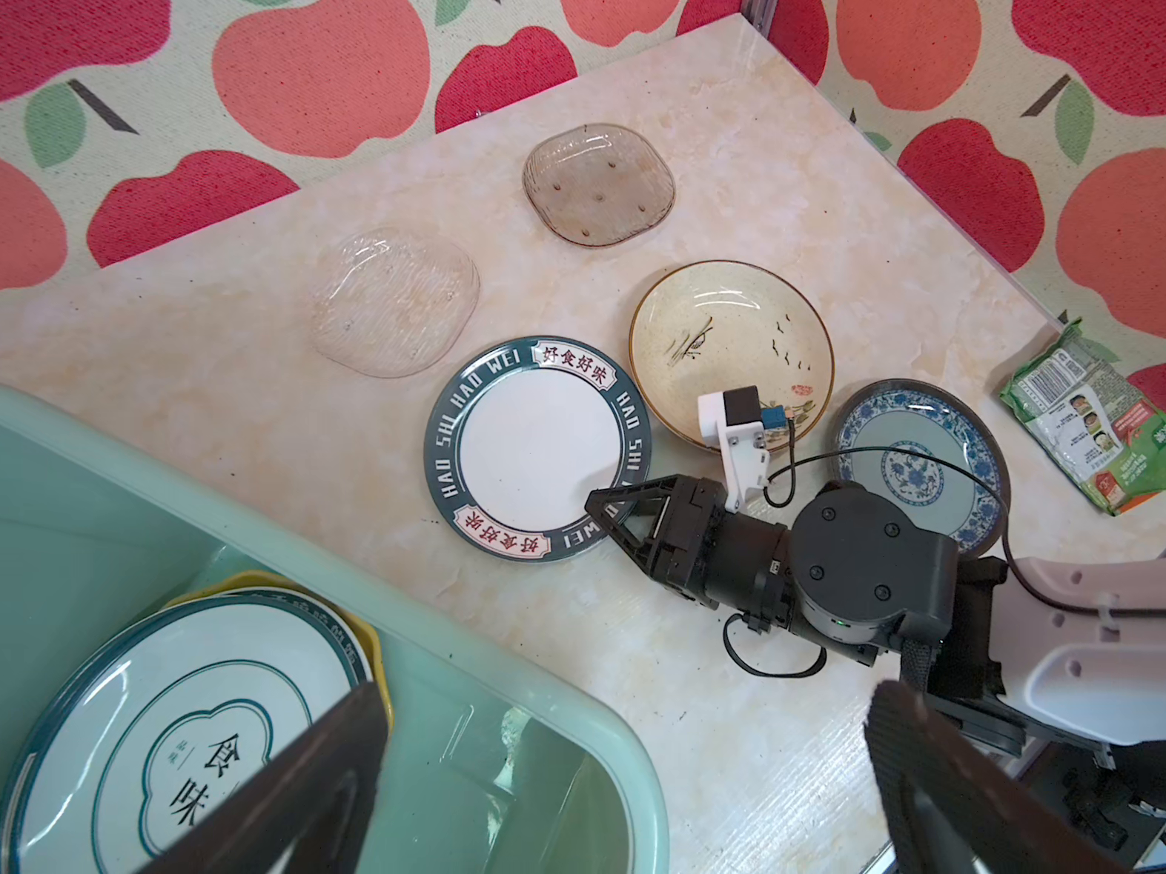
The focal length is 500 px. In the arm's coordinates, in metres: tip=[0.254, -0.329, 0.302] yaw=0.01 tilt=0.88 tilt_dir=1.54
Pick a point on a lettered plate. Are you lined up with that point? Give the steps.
Lettered plate: pixel (537, 439)
Where the gripper would land if lowered vertically: (604, 668)
Offset right in the image ≈ -0.058 m
Offset up in the image ≈ 0.166 m
Image right, in the arm's axes = (cos(yaw), sin(yaw)) = (cos(0.01), sin(0.01)) = (1.000, 0.010)
Image up, in the arm's axes = (-sin(yaw), cos(yaw)) = (-0.010, 1.000)
Move = offset right × image right + offset up × image up = -0.058 × (1.000, 0.010) + 0.166 × (-0.010, 1.000) = (-0.060, 0.165) m
Goal = tip + move = (0.254, -0.329) + (-0.060, 0.165) = (0.194, -0.164) m
Distance to move = √((-0.060)² + 0.165²) = 0.176 m
Lined up (within 0.02 m)? 0.176 ≥ 0.02, so no
